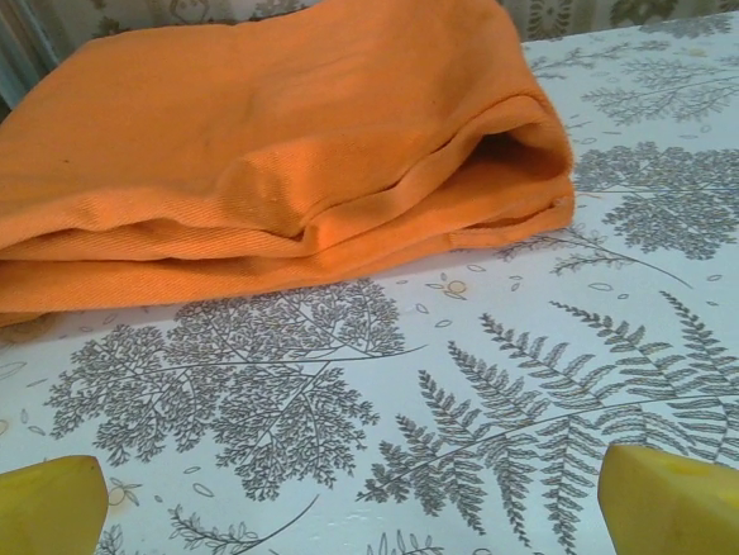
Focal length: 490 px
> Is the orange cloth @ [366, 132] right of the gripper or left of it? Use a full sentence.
In the photo, the orange cloth @ [366, 132] is found to the right of the gripper.
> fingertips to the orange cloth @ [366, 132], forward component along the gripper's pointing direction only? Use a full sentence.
The forward distance from the fingertips along the gripper's axis to the orange cloth @ [366, 132] is 17.1 centimetres.
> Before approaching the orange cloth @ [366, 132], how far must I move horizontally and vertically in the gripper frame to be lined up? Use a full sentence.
To line the gripper up with the orange cloth @ [366, 132] in its own frame, it should move 1.1 centimetres right and 4.0 centimetres up.
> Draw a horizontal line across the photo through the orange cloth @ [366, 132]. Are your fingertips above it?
No.
